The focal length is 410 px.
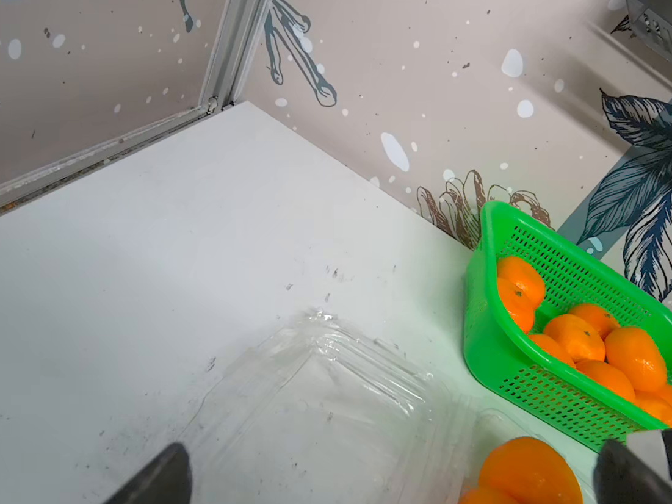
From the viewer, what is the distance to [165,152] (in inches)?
18.42

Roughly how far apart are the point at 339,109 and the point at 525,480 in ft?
1.66

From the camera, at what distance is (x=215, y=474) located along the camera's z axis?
28.0 centimetres

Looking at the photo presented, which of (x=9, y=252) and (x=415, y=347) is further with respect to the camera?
(x=415, y=347)

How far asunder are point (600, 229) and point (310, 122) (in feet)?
1.57

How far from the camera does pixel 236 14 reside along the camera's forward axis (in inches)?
22.41

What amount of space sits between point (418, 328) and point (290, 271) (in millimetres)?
151

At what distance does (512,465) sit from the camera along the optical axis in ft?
0.99

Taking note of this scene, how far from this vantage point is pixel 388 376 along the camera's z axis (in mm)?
389

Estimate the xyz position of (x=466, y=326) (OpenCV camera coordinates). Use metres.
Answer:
(0.150, 0.079, 0.460)

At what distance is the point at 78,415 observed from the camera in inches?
10.78

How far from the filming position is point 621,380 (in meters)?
0.41

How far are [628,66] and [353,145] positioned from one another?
39.4 centimetres

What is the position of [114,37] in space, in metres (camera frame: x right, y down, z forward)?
(-0.216, -0.200, 0.428)

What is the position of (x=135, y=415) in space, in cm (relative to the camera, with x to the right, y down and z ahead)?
(-12.4, 9.5, 28.5)

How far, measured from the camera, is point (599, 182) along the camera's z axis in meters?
0.56

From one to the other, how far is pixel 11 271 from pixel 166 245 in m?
0.10

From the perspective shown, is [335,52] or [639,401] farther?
[335,52]

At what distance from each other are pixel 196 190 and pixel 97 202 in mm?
90

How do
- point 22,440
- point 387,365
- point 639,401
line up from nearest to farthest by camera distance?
1. point 22,440
2. point 387,365
3. point 639,401

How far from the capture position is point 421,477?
335 millimetres

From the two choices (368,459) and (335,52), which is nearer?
(368,459)

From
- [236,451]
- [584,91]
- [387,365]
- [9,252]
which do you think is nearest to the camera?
[236,451]
